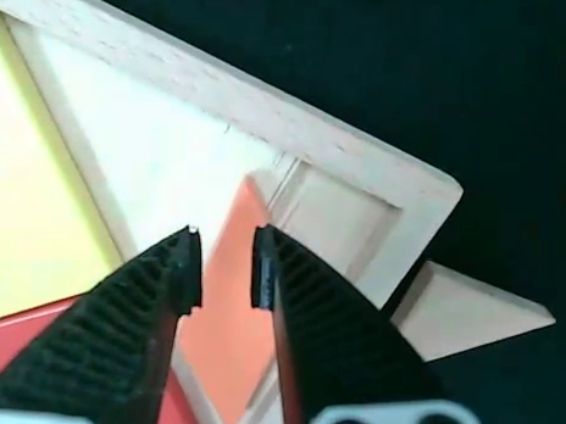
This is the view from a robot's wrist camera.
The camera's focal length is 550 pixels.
1. How far does the surface at [445, 244] sit from the pale wooden triangle @ [465, 310] (millimeters)? Leave out the unit.
16
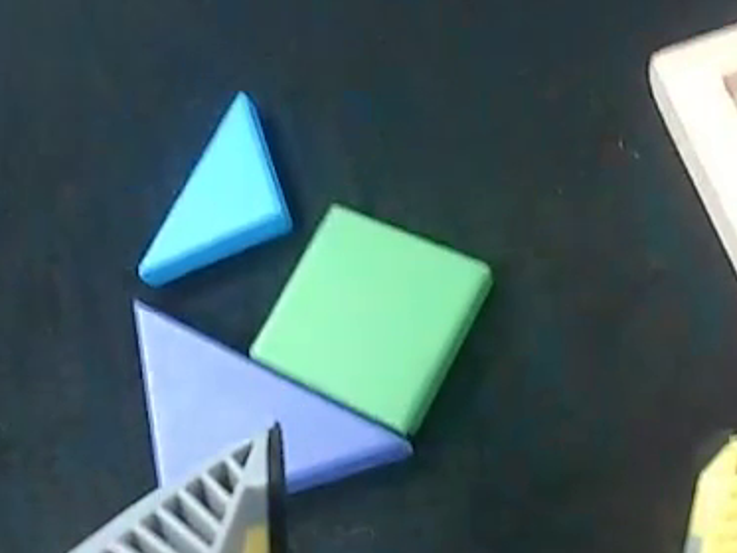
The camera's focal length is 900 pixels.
2. How far does the purple triangle @ [230, 401] sit from the blue triangle @ [220, 198] (millimeters)? Leave out the unit.
44
